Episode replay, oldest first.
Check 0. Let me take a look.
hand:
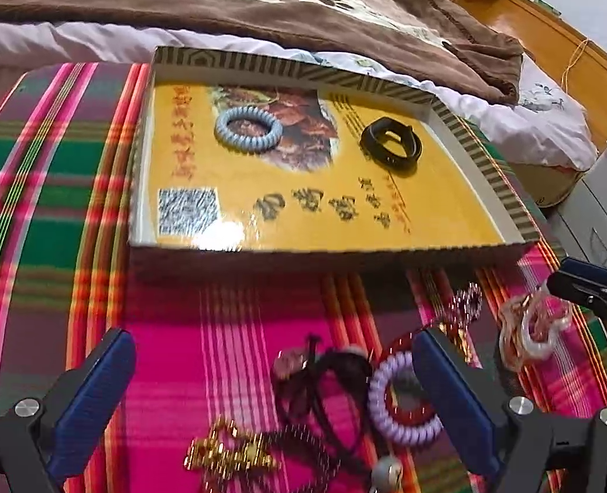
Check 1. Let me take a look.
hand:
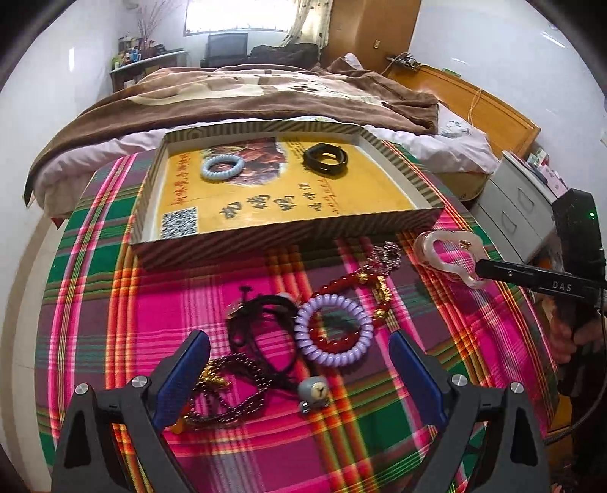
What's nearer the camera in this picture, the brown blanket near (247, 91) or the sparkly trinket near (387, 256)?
The sparkly trinket is nearer.
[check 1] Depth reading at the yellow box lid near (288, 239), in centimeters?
I'd estimate 19.6 centimetres.
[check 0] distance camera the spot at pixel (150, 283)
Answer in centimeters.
18.0 centimetres, roughly.
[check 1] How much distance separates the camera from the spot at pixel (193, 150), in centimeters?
About 28.9 centimetres.
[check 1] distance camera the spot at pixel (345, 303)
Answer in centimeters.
The spot at pixel (345, 303) sits about 16.0 centimetres away.
